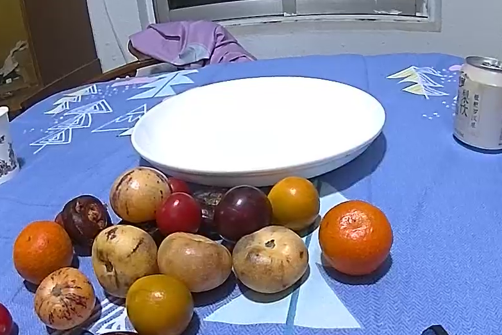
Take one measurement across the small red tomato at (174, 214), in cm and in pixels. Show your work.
True size: about 3.0 cm
Endpoints: (156, 214), (200, 214)
Apparent size = 200 - 156 = 44 px
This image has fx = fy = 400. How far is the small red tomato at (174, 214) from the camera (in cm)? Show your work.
Distance from the camera = focal length * true size / apparent size = 400 * 3.0 / 44 = 27.3 cm
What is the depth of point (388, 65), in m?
0.619
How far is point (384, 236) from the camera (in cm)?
22.6
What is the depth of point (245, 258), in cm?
22.5
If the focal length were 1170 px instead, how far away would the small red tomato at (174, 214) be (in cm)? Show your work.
Distance from the camera = focal length * true size / apparent size = 1170 * 3.0 / 44 = 79.8 cm
